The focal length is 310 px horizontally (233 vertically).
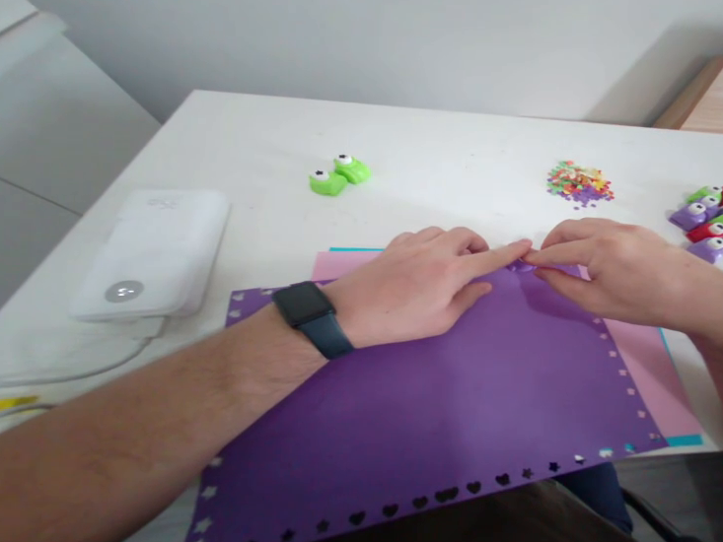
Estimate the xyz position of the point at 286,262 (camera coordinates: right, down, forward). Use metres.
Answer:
(-0.060, -0.010, 0.313)

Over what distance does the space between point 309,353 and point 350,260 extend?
133 mm

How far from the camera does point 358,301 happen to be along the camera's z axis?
0.656ft

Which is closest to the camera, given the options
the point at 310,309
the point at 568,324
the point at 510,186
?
the point at 310,309

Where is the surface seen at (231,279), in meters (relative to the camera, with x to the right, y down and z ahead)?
(-0.098, 0.009, 0.314)

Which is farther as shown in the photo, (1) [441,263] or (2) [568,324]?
(2) [568,324]

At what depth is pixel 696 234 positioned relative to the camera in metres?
0.223

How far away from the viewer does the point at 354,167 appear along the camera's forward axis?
13.26 inches

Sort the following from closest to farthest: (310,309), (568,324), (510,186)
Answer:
(310,309)
(568,324)
(510,186)

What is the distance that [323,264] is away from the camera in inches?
12.04

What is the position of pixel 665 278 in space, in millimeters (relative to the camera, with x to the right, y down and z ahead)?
(166, 7, 127)

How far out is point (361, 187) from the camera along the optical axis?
34.9 centimetres

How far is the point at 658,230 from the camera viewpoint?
0.804ft

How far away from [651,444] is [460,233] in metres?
0.251

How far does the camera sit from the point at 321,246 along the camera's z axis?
12.48 inches

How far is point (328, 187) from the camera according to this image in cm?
33.4

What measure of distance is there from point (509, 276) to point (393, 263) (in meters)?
0.113

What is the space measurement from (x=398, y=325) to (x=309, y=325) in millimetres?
50

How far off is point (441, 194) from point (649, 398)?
0.315 meters

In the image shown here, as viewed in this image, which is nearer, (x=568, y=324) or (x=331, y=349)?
(x=331, y=349)

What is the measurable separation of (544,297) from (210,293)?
0.910 feet

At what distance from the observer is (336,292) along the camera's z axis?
213 millimetres
